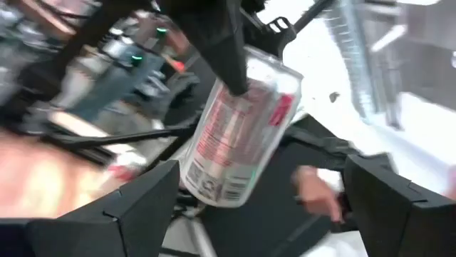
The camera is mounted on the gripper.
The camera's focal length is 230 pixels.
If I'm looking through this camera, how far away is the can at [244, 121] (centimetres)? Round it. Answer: 16 centimetres
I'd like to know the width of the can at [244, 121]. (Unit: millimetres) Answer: 59 millimetres
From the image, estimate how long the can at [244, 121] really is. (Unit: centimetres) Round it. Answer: 11 centimetres
